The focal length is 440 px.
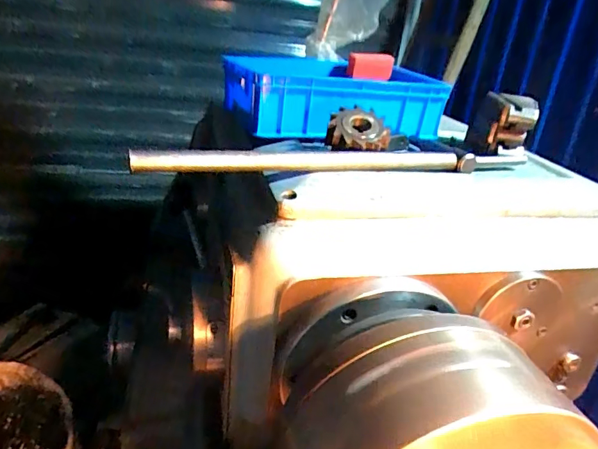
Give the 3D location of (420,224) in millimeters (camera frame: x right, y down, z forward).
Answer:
(128, 0, 465)

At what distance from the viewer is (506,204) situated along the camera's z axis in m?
0.478

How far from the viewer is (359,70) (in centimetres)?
72.7

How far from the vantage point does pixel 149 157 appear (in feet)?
1.310

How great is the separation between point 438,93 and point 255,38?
4.582 feet

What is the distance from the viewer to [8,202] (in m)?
1.735

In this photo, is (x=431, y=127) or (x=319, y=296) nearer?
(x=319, y=296)

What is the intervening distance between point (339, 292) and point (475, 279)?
0.496 feet

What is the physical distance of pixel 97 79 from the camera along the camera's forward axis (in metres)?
1.607

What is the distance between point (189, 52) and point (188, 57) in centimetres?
3.5

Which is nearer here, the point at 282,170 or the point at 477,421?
the point at 477,421

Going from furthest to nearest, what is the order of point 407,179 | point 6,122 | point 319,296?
point 6,122, point 407,179, point 319,296

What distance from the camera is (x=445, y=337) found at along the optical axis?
1.076ft

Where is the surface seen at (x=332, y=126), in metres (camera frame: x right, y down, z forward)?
(0.039, -0.113, 0.511)

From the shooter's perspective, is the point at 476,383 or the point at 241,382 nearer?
the point at 476,383

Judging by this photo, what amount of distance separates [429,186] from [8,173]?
1.774 metres

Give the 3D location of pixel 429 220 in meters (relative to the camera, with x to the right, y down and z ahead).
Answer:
(0.137, -0.004, 0.464)

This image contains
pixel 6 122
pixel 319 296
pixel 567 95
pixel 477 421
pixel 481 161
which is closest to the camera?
pixel 477 421

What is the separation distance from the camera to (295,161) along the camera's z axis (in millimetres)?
453

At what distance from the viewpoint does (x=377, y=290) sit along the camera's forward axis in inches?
16.43

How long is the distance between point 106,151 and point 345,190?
57.84 inches

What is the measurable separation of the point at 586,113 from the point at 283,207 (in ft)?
3.156

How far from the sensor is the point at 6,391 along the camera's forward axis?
0.924 meters
